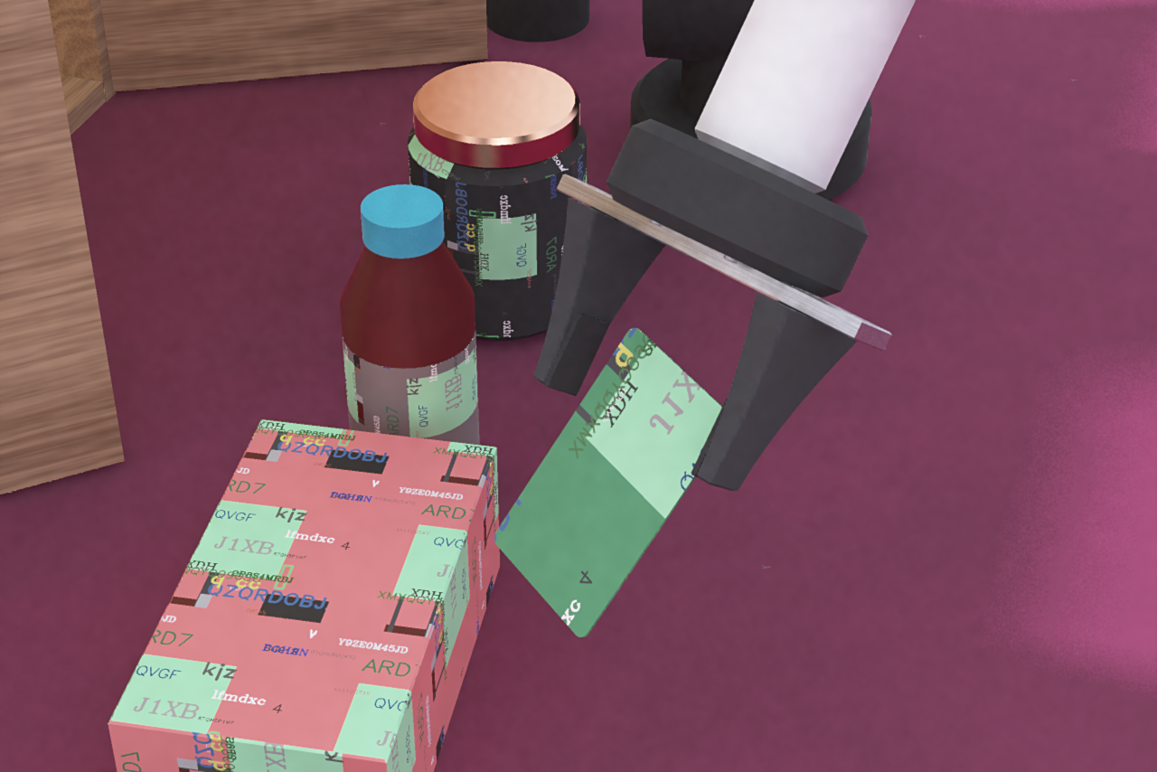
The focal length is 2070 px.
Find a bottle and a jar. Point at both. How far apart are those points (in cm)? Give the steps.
Bottle: at (409, 324), depth ≈ 75.8 cm
Jar: at (501, 183), depth ≈ 86.5 cm
Difference in the image plane ≈ 6.9 cm
Depth difference = 86.5 - 75.8 = 10.7 cm
Total distance = sqrt(difference in the image plane^2 + depth difference^2) = sqrt(6.9^2 + 10.7^2) = 12.7 cm
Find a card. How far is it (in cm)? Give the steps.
Position in the image: (608, 481)
Edge pixels: (537, 590), (683, 371)
Span in pixels = sqrt((683 - 537)^2 + (590 - 371)^2) = 263 px
Physical span ≈ 8.6 cm
Distance from the camera = focal length * physical span / span in pixels = 2070 * 8.6 / 263 = 67.7 cm
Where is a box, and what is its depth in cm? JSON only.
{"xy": [321, 610], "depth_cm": 69.2}
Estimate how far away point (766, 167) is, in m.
0.619
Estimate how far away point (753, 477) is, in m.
0.844
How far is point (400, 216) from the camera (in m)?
0.748
